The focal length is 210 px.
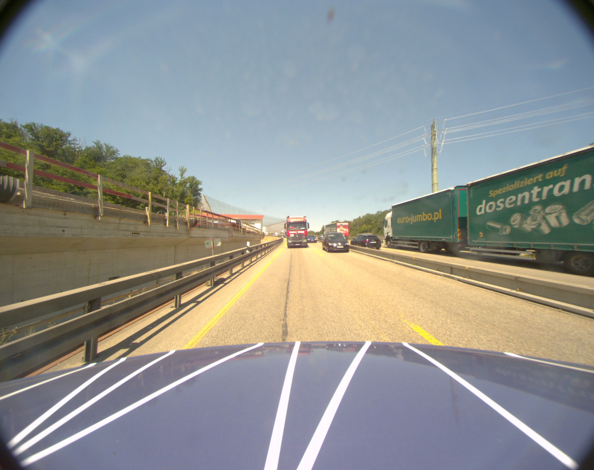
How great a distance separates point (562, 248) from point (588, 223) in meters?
1.03

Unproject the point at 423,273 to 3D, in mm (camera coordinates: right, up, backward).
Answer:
(4793, -1369, -8003)

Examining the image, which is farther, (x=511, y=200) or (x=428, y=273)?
(x=511, y=200)

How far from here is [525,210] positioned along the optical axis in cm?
809

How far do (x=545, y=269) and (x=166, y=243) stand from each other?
18794 millimetres

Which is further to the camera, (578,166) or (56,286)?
(56,286)

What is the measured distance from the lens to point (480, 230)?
10.6 meters

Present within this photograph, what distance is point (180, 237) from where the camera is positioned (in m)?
13.8

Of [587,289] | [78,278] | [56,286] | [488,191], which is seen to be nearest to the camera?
[587,289]

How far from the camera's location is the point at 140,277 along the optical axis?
38.1 ft

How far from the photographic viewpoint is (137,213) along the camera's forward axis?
995 centimetres

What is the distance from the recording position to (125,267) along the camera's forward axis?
34.8 feet

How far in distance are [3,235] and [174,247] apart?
9578 millimetres

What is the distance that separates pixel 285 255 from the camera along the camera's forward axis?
1681 cm

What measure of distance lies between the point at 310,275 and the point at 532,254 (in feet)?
30.4

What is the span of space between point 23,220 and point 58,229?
35.9 inches

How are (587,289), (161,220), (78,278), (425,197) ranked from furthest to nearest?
(425,197) > (161,220) > (78,278) > (587,289)

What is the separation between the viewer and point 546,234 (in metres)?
7.40

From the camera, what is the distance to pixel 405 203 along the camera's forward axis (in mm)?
16710

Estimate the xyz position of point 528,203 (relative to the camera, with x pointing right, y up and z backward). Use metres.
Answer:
(8.81, 1.29, -7.97)

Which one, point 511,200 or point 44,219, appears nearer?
point 44,219

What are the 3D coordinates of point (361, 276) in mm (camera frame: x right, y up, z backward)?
(2497, -1530, -8211)

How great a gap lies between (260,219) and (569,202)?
6228cm
